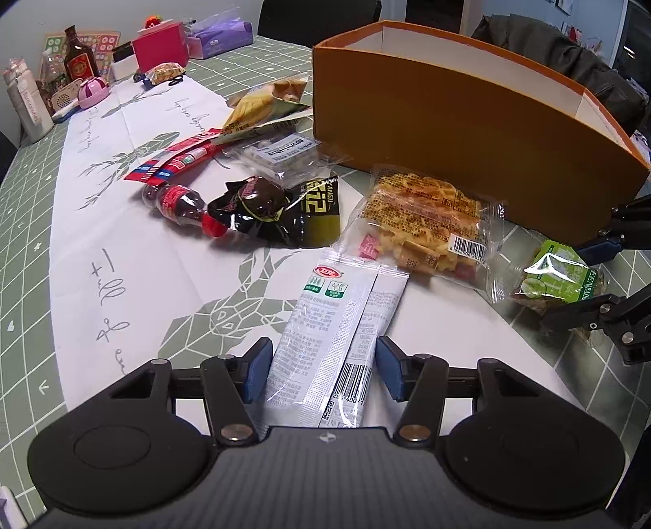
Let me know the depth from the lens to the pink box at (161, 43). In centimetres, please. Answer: 47.8 cm
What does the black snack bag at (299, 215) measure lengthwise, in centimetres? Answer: 9.6 cm
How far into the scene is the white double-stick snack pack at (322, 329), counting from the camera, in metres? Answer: 0.169 m
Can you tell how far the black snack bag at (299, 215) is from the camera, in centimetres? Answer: 22.1 cm
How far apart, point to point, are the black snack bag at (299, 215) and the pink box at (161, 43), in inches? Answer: 26.2 in
